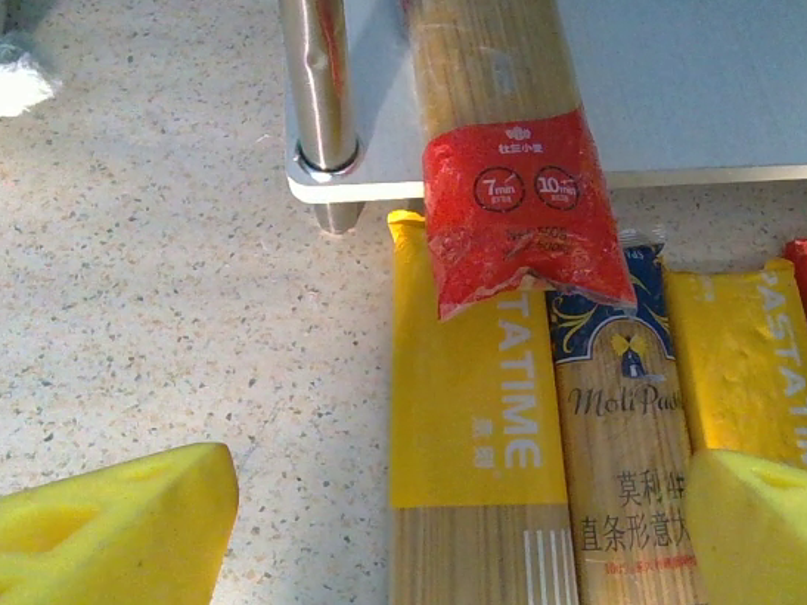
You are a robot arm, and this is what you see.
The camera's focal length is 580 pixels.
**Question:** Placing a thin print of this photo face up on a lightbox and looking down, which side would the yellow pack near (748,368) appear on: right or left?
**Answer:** Right

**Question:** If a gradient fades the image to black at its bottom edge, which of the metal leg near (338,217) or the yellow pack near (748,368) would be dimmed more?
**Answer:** The yellow pack

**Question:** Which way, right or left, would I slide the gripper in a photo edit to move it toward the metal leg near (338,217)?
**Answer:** Left

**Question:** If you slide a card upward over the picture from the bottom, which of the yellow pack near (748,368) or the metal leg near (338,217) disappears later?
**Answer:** The metal leg

